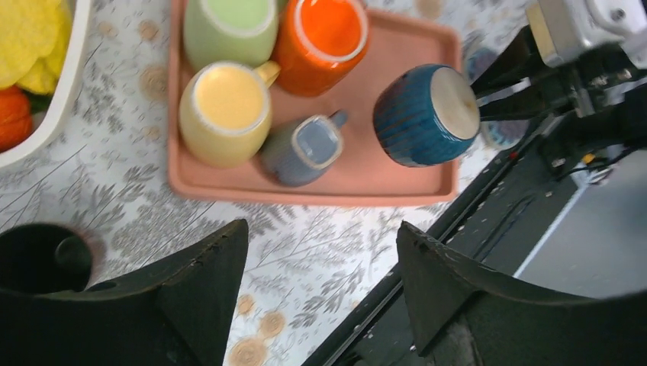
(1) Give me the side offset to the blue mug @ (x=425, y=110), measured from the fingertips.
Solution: 0.079 m right
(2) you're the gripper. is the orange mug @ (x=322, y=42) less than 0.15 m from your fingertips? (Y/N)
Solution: N
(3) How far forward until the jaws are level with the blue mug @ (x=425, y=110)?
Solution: 0.125 m
